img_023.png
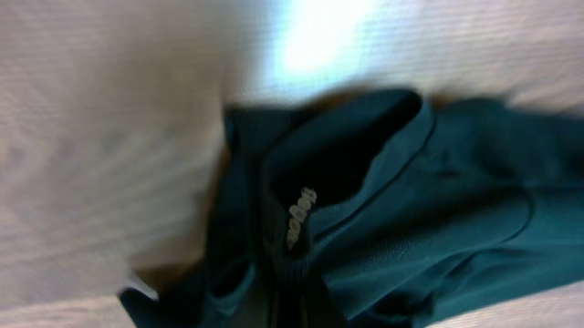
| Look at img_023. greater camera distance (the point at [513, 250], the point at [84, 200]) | point at [513, 250] |
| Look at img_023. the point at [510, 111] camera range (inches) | 8 |
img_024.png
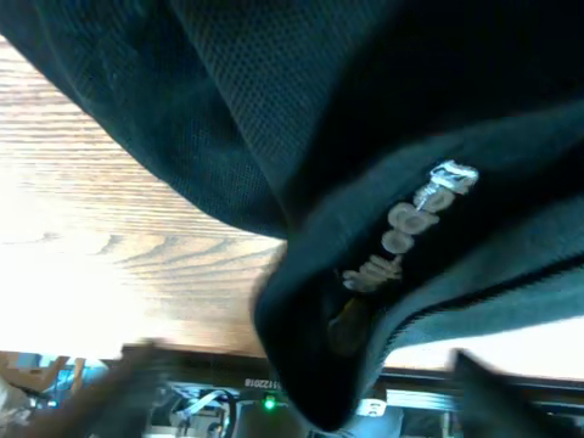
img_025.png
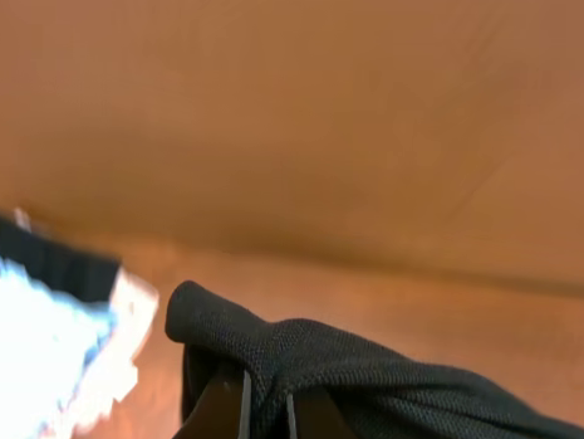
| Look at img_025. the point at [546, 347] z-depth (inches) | 29 |
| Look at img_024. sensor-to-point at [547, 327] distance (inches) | 9 |
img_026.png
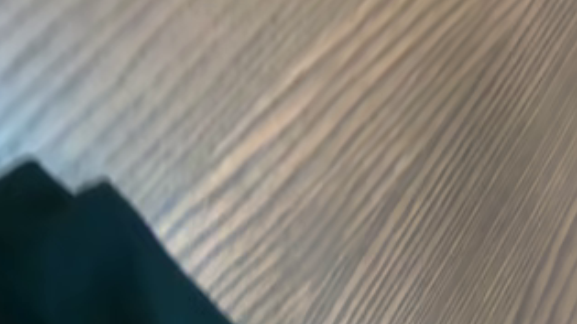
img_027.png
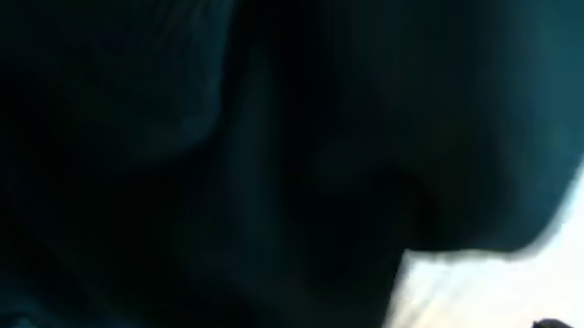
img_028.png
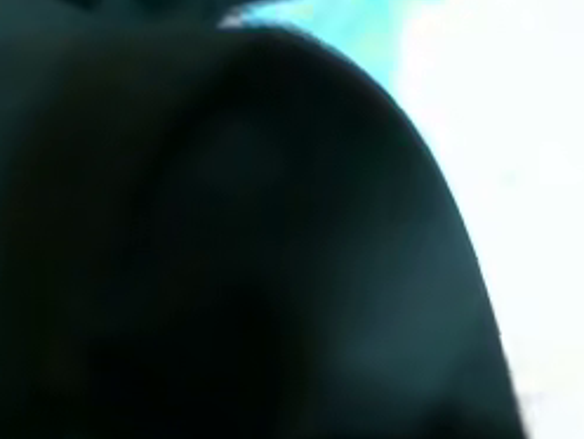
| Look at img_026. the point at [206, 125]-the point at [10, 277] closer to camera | point at [10, 277] |
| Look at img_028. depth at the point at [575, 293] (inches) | 11 |
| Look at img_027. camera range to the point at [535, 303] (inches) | 7 |
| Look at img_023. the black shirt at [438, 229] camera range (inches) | 8 |
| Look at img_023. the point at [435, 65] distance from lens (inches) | 7 |
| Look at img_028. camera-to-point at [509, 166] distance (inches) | 10 |
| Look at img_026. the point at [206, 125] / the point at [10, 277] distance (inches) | 4 |
